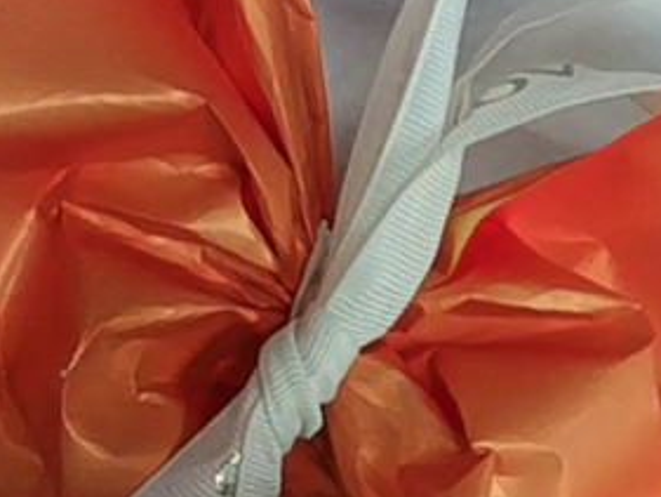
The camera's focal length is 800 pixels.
- How far are the surface at (638, 378) and the surface at (165, 184) from each other, in mm? A rough figure will do.
- 71 millimeters.
- Between the surface at (139, 434) and the surface at (412, 210), how far is it, in mm? A rough figure will do.
- 47 millimeters.
- Measure the straight-line distance from the surface at (605, 187) to the surface at (448, 262). Answer in mm. A rough figure will do.
- 29 millimeters.
- distance from camera to the surface at (638, 378), in mm? A rough figure will do.
- 107 millimeters.
- Compute the depth of the surface at (448, 262) in camera coordinates. Answer in mm. A rough figure will do.
- 113 millimeters.
- Where along the depth axis is the surface at (605, 187), counting from the camera, in mm? A rough figure will do.
- 118 millimeters.
- camera to the surface at (525, 321) distance pls
Answer in mm. A rough figure will do.
- 111 millimeters.
- From the camera, how far is the surface at (139, 434), in mm? A rough figure will do.
- 103 millimeters.
